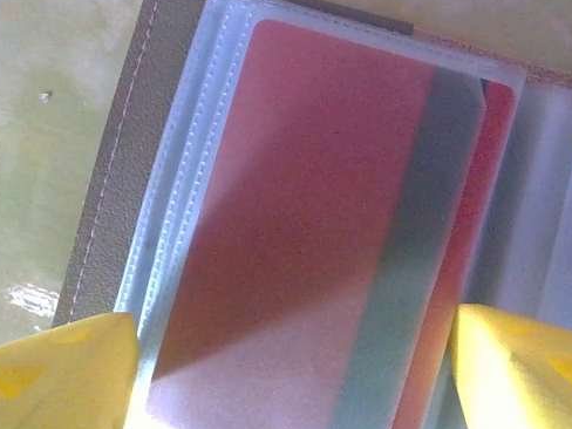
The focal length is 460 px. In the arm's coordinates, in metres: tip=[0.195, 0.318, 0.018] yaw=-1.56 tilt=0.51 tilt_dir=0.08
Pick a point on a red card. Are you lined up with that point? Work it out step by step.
Red card: pixel (306, 223)
Going straight down, the gripper lands at: (294, 332)
Offset right in the image ≈ 0.003 m
Offset up in the image ≈ 0.022 m
Image right, in the arm's axes = (cos(yaw), sin(yaw)) = (cos(-1.56), sin(-1.56)) = (0.011, -1.000)
Image up, in the arm's axes = (-sin(yaw), cos(yaw)) = (1.000, 0.011)
Move = offset right × image right + offset up × image up = 0.003 × (0.011, -1.000) + 0.022 × (1.000, 0.011) = (0.022, -0.003) m
Goal = tip + move = (0.195, 0.318) + (0.022, -0.003) = (0.217, 0.315) m
Distance to move = √(0.022² + (-0.003)²) = 0.022 m
Lined up (within 0.02 m)? 0.022 ≥ 0.02, so no
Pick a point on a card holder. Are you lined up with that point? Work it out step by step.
Card holder: pixel (124, 141)
Going straight down, the gripper lands at: (294, 332)
Offset right in the image ≈ -0.038 m
Offset up in the image ≈ 0.041 m
Image right, in the arm's axes = (cos(yaw), sin(yaw)) = (cos(-1.56), sin(-1.56)) = (0.011, -1.000)
Image up, in the arm's axes = (-sin(yaw), cos(yaw)) = (1.000, 0.011)
Move = offset right × image right + offset up × image up = -0.038 × (0.011, -1.000) + 0.041 × (1.000, 0.011) = (0.041, 0.038) m
Goal = tip + move = (0.195, 0.318) + (0.041, 0.038) = (0.236, 0.356) m
Distance to move = √(0.041² + 0.038²) = 0.056 m
Lined up (within 0.02 m)? 0.056 ≥ 0.02, so no
